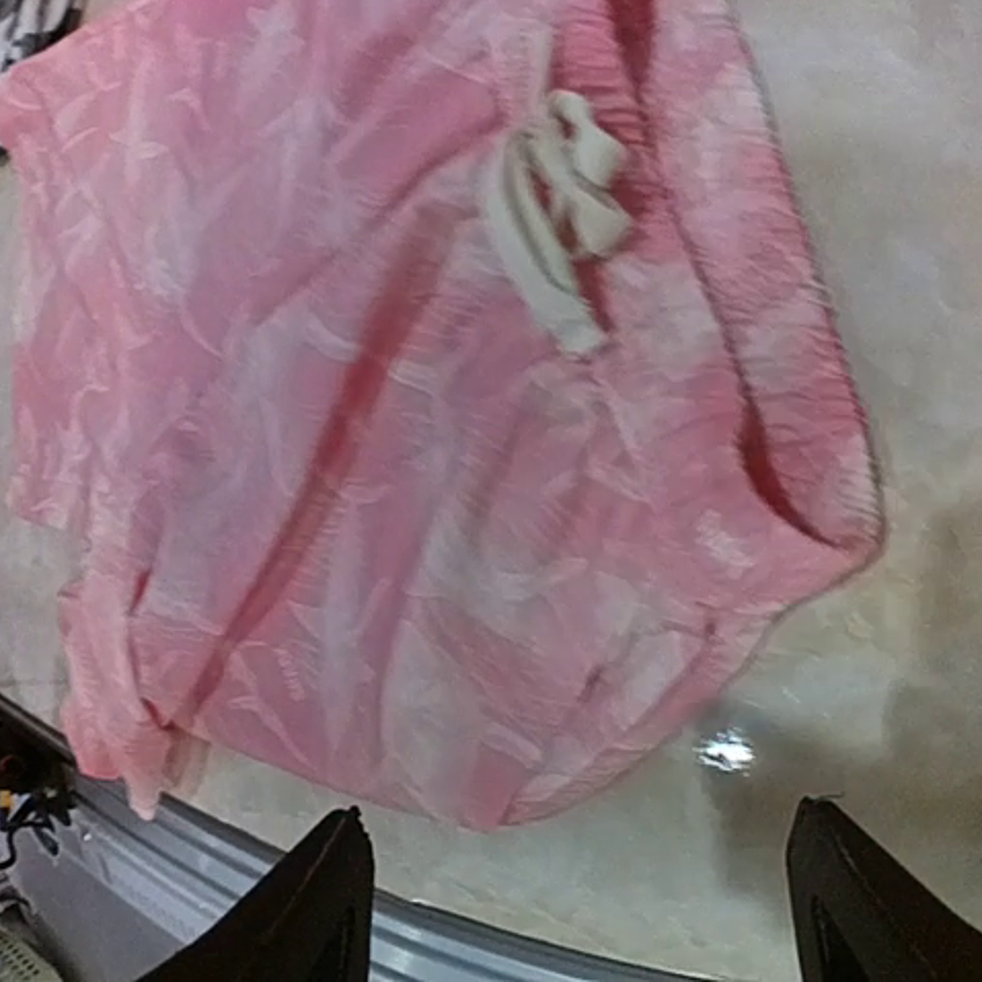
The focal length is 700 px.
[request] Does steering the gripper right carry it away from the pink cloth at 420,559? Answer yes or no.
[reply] Yes.
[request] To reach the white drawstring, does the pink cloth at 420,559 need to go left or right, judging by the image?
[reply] Right.
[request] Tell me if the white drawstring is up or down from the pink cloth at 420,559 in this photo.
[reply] Up.
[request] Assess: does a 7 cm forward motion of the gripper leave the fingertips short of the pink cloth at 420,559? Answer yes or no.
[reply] Yes.
